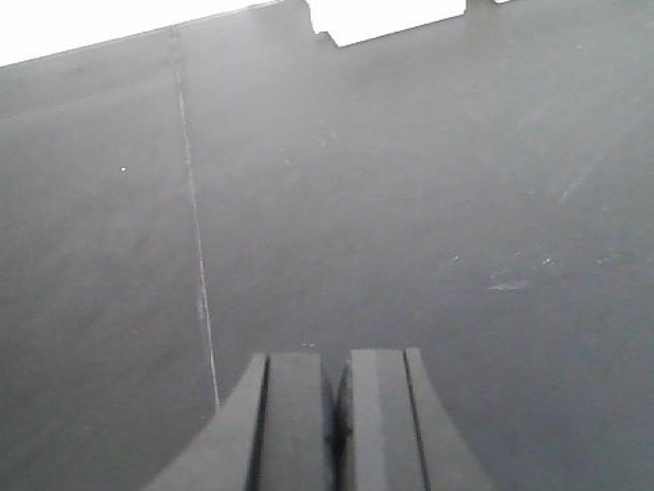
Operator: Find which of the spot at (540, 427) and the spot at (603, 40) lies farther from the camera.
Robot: the spot at (603, 40)
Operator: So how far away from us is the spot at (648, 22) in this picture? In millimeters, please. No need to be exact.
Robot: around 527 millimetres
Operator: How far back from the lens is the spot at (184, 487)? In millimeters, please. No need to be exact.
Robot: around 78 millimetres
